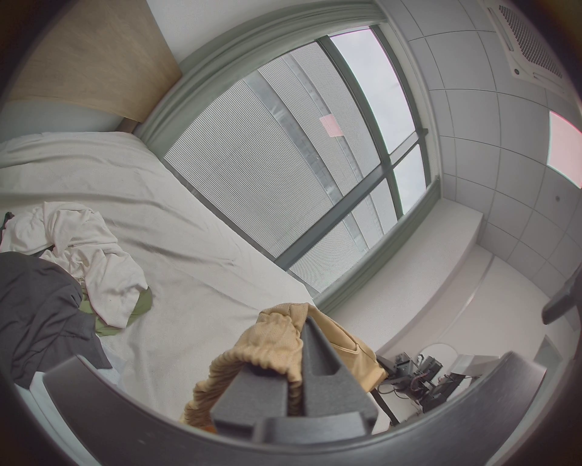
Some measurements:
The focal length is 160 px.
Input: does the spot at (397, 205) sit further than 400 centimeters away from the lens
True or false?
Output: false
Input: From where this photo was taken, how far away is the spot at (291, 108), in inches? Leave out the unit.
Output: 40.4
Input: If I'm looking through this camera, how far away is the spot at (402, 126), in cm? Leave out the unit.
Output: 143.0
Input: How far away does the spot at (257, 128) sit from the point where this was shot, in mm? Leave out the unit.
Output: 1013
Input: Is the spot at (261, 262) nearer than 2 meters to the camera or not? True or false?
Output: true
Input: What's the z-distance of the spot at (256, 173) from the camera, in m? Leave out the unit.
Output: 1.153
